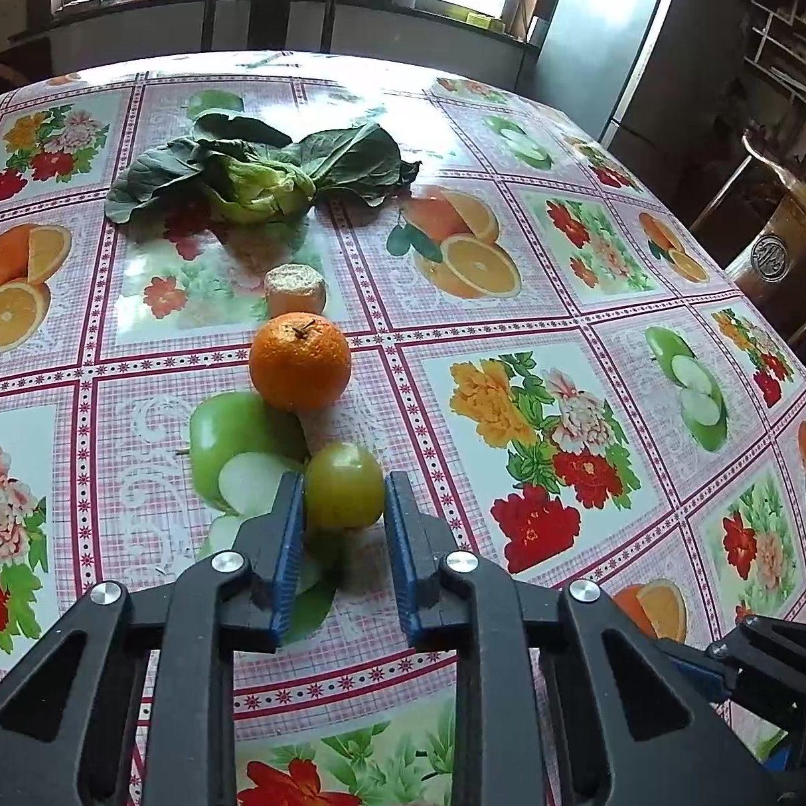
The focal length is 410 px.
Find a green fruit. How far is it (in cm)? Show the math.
Position in the image: (342, 477)
Edges: (344, 443), (344, 529)
Size in the image = 529 - 443 = 86 px
Actual size ≈ 2.5 cm
Depth = focal length * actual size / size in the image = 410 * 2.5 / 86 = 11.9 cm
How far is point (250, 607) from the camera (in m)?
0.07
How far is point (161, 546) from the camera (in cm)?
11.1
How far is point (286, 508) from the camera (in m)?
0.10
